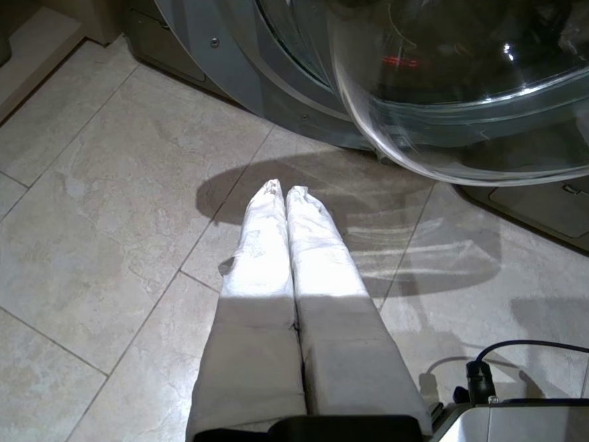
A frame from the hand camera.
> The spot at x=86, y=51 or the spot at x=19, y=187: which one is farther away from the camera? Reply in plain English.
The spot at x=86, y=51 is farther.
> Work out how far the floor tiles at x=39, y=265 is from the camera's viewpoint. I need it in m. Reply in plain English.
Somewhere near 0.763 meters.
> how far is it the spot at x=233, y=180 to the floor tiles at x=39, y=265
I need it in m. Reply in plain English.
Estimated: 0.409 meters.
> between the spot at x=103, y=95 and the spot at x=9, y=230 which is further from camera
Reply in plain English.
It would be the spot at x=103, y=95.
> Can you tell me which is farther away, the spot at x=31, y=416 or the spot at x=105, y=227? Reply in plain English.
It would be the spot at x=105, y=227.
